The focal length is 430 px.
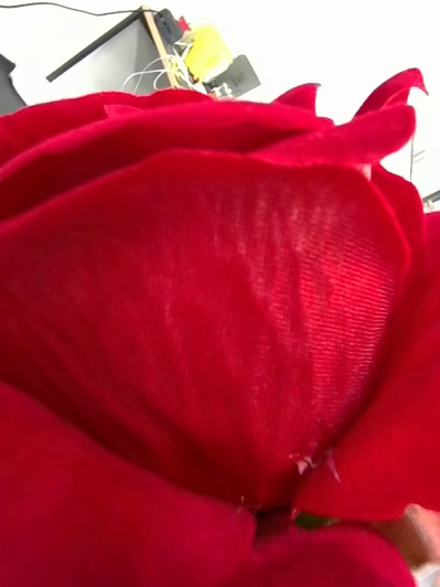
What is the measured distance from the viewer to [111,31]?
1.979 m

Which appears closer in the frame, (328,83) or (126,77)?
(126,77)

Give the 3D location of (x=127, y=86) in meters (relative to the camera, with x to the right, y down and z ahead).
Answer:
(-0.518, -1.159, 2.348)

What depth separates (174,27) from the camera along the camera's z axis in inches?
76.68

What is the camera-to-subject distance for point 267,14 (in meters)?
2.147

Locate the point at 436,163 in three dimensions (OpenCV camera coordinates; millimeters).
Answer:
(2168, -1304, 4269)

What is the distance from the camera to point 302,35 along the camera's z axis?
7.698ft

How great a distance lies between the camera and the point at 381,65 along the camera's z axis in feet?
9.054

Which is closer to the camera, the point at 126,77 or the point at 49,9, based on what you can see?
the point at 49,9

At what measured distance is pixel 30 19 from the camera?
5.919 feet

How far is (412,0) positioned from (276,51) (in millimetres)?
799

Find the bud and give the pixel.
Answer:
[207,337]

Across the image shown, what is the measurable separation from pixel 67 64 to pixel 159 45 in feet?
1.785

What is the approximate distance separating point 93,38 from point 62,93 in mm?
379

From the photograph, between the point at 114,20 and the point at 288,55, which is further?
the point at 288,55

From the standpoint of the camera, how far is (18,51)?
194.4cm

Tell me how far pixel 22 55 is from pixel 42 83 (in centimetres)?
14.2

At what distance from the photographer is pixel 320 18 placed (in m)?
2.263
